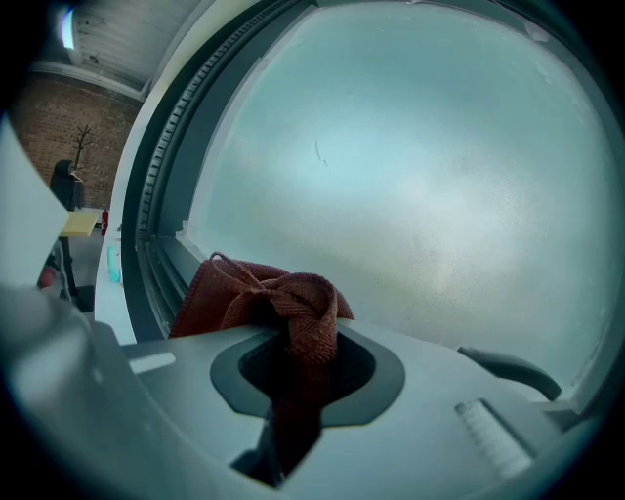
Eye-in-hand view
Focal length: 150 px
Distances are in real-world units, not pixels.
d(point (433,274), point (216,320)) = 15.2 centimeters
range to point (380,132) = 9.7 centimeters
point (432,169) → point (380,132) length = 5.1 centimeters
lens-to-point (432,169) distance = 8.3 centimeters
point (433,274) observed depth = 8.3 centimeters
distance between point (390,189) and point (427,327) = 10.3 centimeters
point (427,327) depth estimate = 8.1 centimeters
